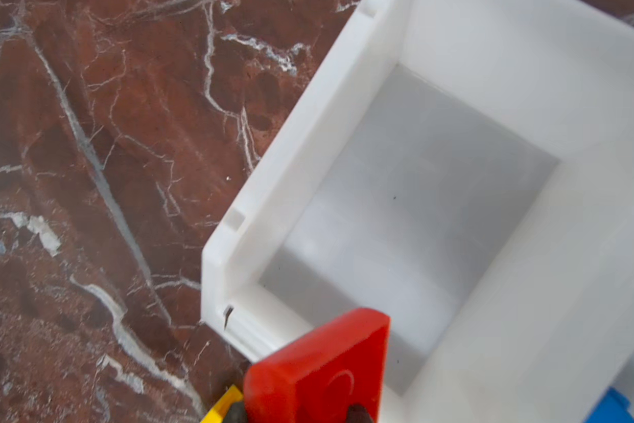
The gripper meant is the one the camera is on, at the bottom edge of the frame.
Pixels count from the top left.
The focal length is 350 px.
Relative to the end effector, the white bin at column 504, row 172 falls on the right.
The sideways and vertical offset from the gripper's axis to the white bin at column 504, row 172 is 11.1 centimeters right and 2.6 centimeters up.
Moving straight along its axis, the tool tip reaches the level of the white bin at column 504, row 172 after 11.4 centimeters.
